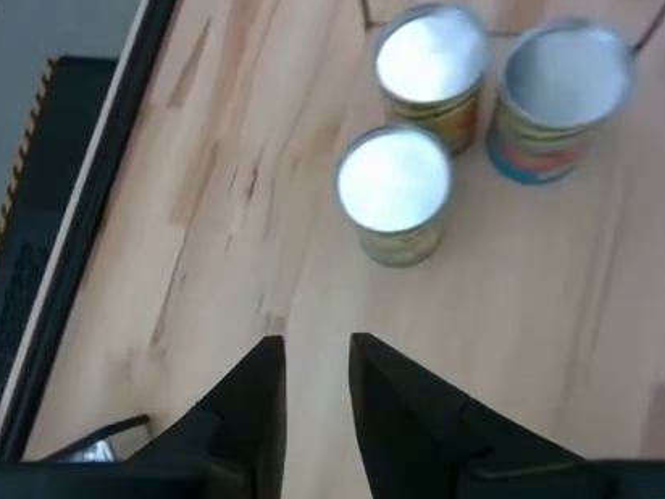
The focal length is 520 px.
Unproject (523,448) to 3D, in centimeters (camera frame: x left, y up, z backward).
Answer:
(-2.2, -2.3, -6.3)

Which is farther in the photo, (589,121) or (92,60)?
(92,60)

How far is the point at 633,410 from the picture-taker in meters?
0.39

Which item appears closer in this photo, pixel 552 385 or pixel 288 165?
pixel 552 385

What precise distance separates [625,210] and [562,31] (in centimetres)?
16.8

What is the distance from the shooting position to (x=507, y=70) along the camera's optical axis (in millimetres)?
322

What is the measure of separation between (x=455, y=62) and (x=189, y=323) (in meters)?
0.30

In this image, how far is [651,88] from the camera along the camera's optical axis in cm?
44.6

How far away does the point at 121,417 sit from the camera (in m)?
0.46

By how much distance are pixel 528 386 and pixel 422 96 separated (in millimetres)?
206

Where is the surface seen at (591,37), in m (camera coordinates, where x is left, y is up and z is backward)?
(-0.145, 0.120, -0.318)

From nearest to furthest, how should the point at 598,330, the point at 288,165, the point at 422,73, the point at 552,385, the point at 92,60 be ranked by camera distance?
the point at 422,73 → the point at 552,385 → the point at 598,330 → the point at 288,165 → the point at 92,60

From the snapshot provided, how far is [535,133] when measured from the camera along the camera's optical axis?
321 mm

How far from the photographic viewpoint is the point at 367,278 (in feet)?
1.33

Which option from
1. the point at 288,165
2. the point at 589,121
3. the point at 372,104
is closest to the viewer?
the point at 589,121

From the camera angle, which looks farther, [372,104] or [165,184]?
[165,184]

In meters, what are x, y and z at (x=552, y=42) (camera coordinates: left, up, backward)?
(-0.126, 0.119, -0.322)

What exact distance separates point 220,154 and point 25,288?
0.54 metres

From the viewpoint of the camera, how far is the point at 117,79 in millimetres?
523

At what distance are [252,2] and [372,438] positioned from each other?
0.53m

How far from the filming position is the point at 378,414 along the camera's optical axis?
0.09 metres

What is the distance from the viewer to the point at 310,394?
0.39 metres

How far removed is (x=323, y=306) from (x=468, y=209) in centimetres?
13.0
